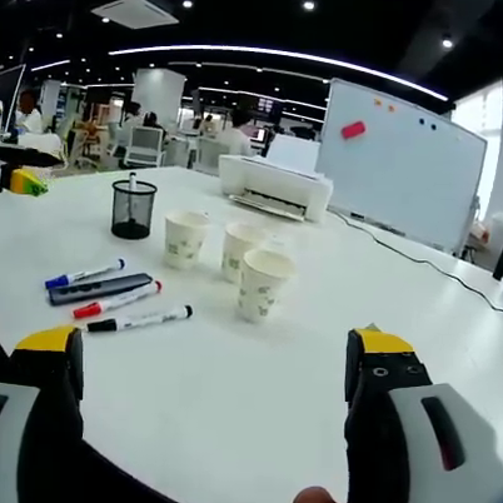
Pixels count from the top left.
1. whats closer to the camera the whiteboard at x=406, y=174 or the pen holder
pen holder
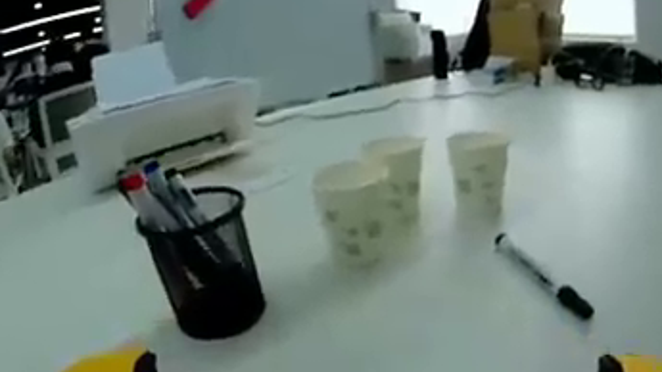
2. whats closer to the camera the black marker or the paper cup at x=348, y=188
black marker
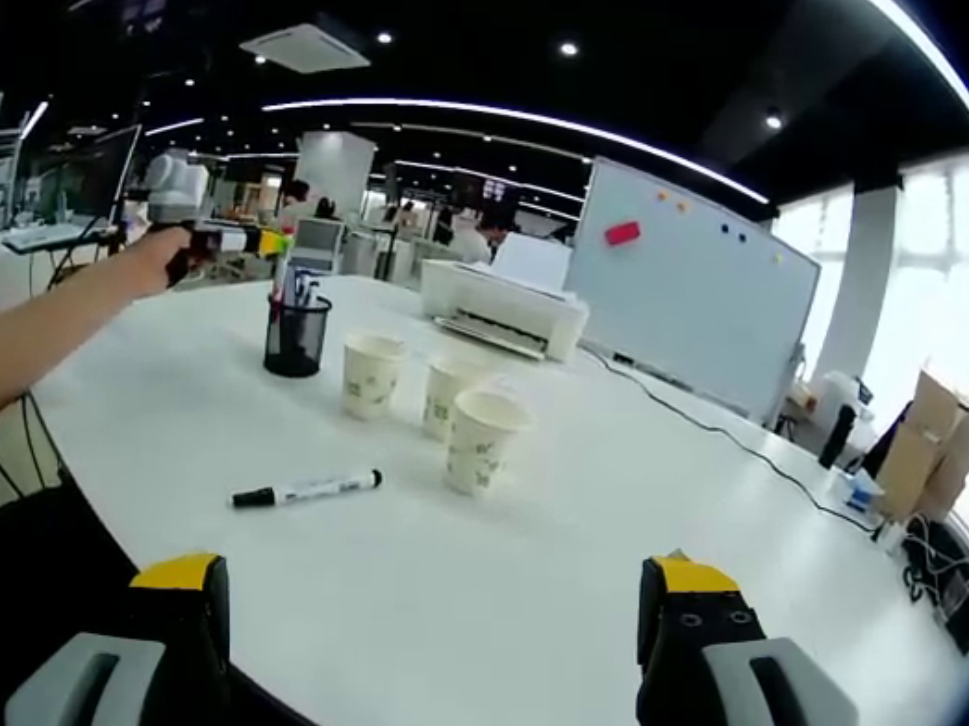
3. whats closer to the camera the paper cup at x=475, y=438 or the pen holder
paper cup
